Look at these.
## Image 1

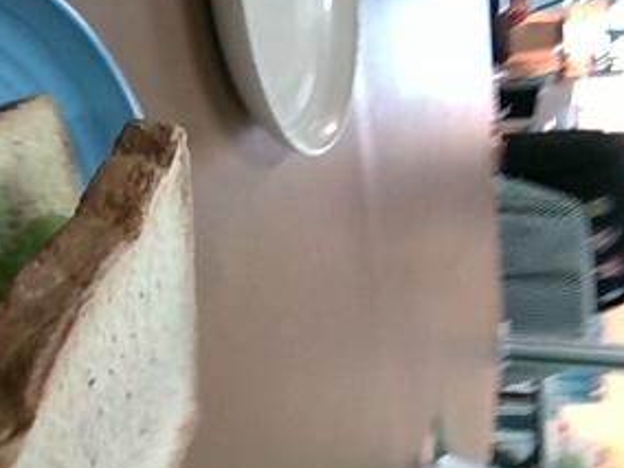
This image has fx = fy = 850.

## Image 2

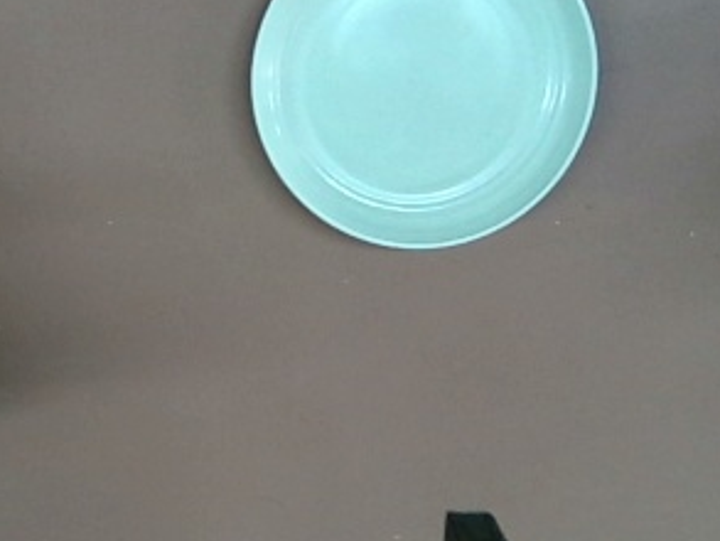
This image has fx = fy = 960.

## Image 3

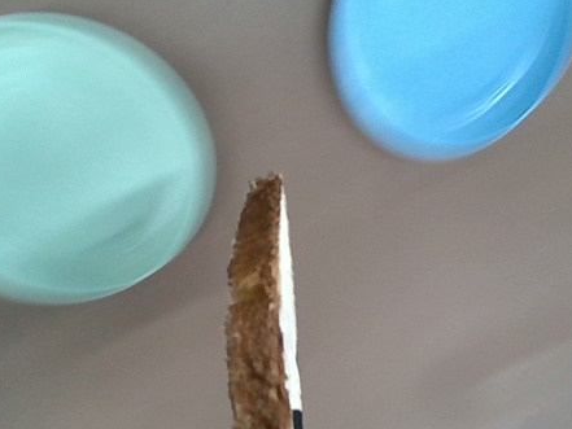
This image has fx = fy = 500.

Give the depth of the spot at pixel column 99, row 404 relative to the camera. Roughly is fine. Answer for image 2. The spot at pixel column 99, row 404 sits 61 cm from the camera.
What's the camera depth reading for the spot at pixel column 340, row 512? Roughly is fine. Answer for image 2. The camera depth at the spot at pixel column 340, row 512 is 65 cm.
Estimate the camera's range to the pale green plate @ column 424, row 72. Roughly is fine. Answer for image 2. The distance between the lens and the pale green plate @ column 424, row 72 is 56 cm.
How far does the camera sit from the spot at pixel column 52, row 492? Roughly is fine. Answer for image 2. The distance between the lens and the spot at pixel column 52, row 492 is 62 cm.
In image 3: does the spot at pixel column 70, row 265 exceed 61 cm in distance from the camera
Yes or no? no
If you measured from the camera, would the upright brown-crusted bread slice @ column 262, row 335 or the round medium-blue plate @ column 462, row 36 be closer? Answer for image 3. Measured from the camera, the closer of the upright brown-crusted bread slice @ column 262, row 335 and the round medium-blue plate @ column 462, row 36 is the upright brown-crusted bread slice.
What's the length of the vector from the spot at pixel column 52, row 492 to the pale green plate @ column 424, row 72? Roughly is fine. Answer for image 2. The spot at pixel column 52, row 492 and the pale green plate @ column 424, row 72 are 36 cm apart.
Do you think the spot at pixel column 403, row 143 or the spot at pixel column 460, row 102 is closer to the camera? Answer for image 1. Comparing the spot at pixel column 403, row 143 with the spot at pixel column 460, row 102, the nearer to the camera is the spot at pixel column 403, row 143.
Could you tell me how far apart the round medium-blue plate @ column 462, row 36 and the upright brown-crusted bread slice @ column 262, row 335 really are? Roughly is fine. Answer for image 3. The upright brown-crusted bread slice @ column 262, row 335 lies at a distance from the round medium-blue plate @ column 462, row 36 of about 35 cm.
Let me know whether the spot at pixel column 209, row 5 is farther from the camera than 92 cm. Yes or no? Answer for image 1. no
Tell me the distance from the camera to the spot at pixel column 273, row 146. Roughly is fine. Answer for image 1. The camera sees the spot at pixel column 273, row 146 at a depth of 49 cm.
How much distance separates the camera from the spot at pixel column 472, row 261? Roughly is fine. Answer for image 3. Seen from the camera, the spot at pixel column 472, row 261 lies at a depth of 50 cm.
